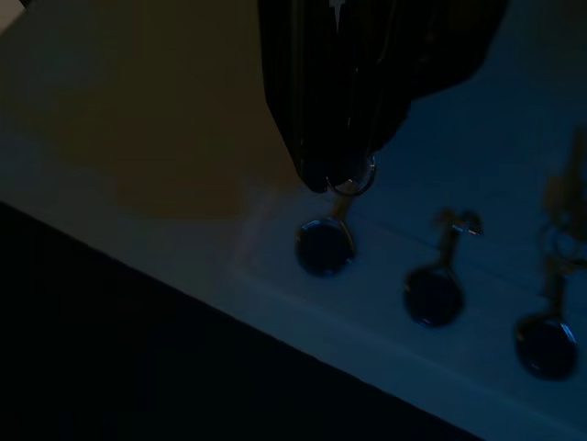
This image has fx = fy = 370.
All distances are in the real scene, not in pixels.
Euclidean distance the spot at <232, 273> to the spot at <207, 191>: 3.2cm
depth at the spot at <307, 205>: 13.5cm
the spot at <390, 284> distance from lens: 12.9cm
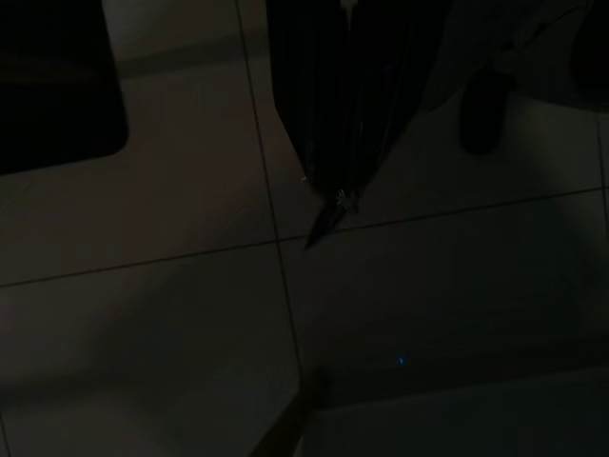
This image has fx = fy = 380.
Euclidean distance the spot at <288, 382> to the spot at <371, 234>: 31.4cm
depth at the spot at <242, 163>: 66.5cm
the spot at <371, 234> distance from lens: 66.7cm
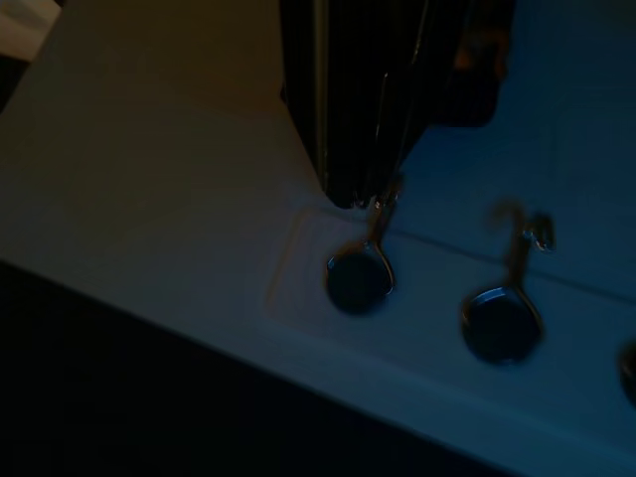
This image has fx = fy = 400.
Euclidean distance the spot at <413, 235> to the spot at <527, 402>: 5.6cm
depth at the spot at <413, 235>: 12.1cm
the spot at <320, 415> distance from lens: 11.5cm
